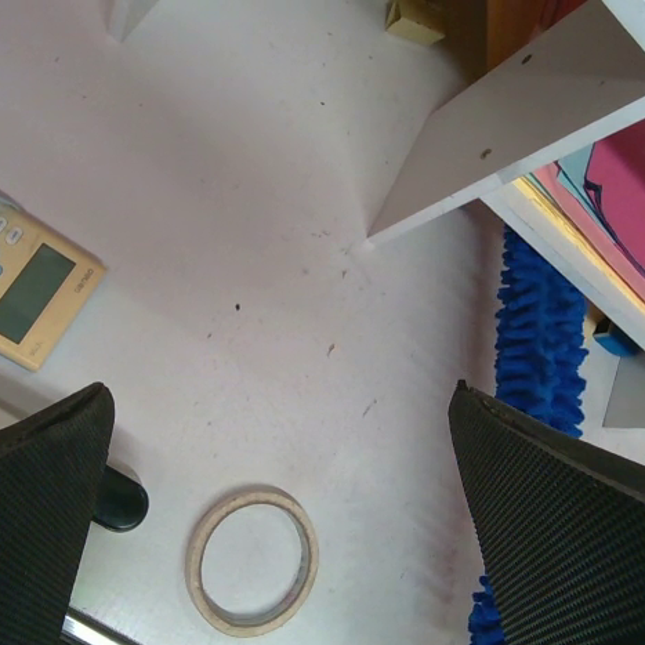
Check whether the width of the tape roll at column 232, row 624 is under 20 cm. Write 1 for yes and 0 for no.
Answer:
1
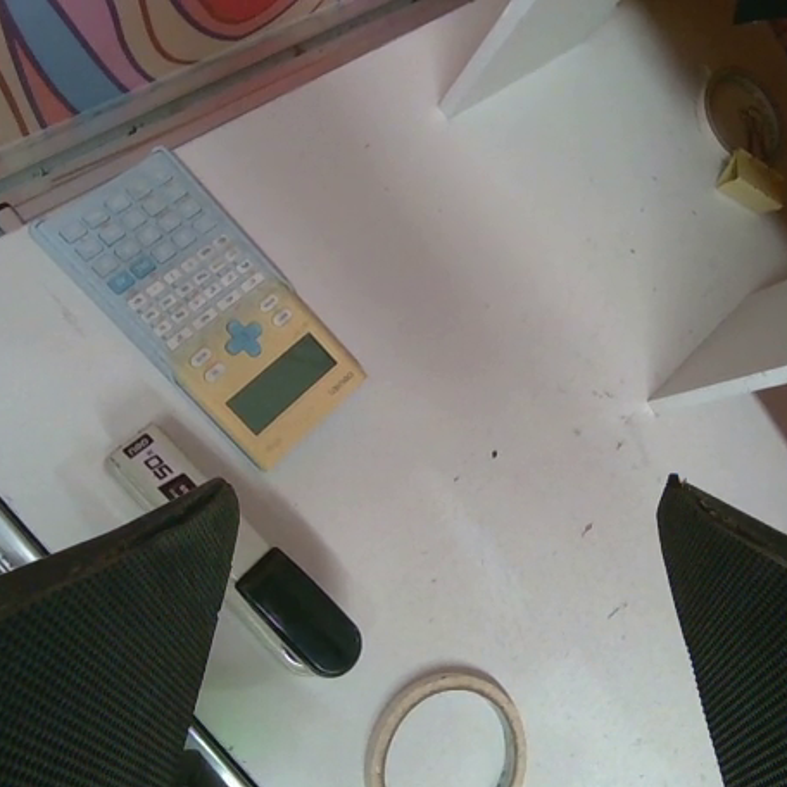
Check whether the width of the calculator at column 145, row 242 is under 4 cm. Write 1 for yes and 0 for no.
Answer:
0
